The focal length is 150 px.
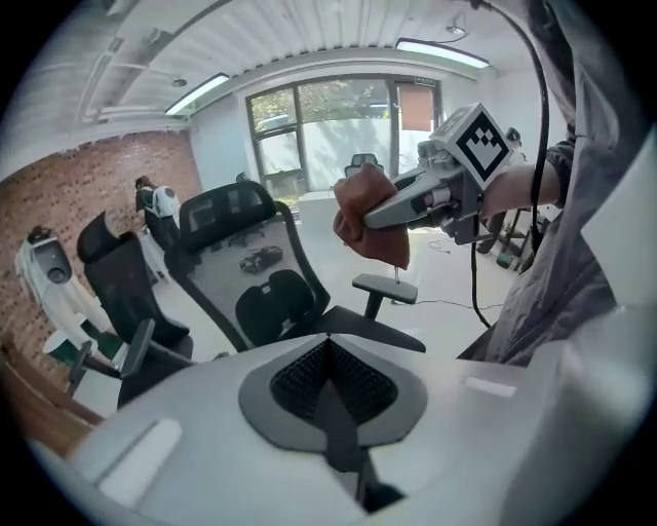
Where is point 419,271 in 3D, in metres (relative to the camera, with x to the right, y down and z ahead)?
(0.969, 0.121, 1.493)

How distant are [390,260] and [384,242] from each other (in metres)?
0.03

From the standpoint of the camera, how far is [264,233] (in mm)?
578

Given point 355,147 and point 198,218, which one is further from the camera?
point 355,147

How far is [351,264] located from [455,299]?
110.2 centimetres

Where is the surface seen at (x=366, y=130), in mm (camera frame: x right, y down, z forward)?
(670, -2217, 2145)

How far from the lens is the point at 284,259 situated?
62.3 centimetres

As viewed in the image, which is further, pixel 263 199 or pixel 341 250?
pixel 341 250

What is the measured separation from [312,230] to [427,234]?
1.84 m

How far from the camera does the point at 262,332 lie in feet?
1.70

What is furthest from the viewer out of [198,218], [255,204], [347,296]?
[347,296]

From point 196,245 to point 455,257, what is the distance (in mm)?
2333

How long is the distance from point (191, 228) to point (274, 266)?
322 mm

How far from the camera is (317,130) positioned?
224.5 cm

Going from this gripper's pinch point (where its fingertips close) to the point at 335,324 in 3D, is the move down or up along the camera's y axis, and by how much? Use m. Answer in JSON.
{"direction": "down", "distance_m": 0.225}

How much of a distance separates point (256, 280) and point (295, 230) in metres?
0.27

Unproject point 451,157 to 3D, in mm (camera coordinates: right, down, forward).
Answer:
(125, -104, 114)

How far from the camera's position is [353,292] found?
4.552 feet

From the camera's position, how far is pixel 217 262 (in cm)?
46.2

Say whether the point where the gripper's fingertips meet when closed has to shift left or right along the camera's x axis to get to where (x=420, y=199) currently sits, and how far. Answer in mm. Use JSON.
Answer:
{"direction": "right", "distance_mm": 92}

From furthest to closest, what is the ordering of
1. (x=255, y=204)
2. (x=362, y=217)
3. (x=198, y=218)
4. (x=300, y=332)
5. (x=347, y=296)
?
(x=347, y=296), (x=300, y=332), (x=255, y=204), (x=198, y=218), (x=362, y=217)

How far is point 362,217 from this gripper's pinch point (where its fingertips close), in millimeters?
134

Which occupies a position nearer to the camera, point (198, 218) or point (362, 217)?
point (362, 217)

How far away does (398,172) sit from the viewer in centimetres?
247.0

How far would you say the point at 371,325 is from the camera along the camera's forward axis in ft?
1.93

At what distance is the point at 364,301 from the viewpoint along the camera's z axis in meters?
1.28

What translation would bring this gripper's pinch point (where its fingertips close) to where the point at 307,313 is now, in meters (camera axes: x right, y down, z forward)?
(-0.101, 0.192, 0.572)
